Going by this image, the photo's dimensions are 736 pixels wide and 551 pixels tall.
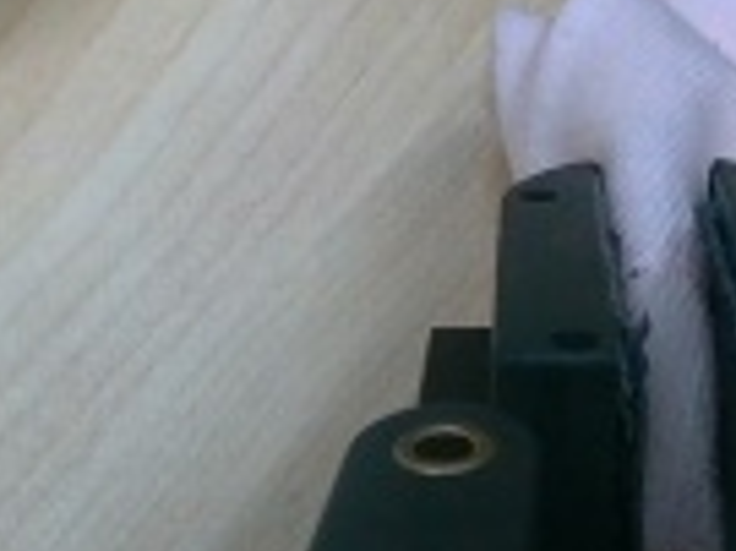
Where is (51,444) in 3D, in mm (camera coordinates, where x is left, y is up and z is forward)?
(34, -19, 137)

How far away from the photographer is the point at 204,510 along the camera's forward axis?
133 mm

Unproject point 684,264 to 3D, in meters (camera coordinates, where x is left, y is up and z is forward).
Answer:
(-0.025, 0.001, 0.092)

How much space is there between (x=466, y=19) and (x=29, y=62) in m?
0.056

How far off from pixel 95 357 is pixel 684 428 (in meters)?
0.076

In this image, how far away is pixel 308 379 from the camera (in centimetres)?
13.9

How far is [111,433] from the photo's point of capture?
138mm

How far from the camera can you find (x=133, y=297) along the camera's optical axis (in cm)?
14.5

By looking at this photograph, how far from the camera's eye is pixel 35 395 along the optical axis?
14.0 cm

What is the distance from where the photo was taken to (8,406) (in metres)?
0.140

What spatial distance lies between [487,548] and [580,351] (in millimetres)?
15

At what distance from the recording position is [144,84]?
0.521ft

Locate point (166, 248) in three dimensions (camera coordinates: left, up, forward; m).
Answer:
(0.023, 0.003, 0.148)

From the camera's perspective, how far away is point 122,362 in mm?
141

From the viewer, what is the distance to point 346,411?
13.7 centimetres

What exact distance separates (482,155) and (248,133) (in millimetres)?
30

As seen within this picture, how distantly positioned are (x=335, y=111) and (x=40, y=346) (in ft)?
0.150
